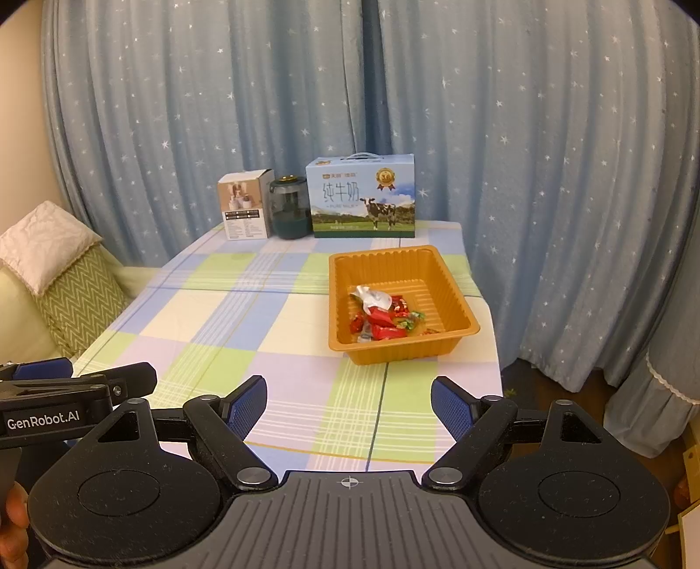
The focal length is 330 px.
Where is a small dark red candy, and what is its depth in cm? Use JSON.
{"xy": [380, 332], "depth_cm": 49.4}
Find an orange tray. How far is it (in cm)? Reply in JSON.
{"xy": [416, 273], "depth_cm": 67.2}
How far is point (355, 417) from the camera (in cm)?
42.5
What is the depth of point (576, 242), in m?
0.98
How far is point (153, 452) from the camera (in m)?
0.06
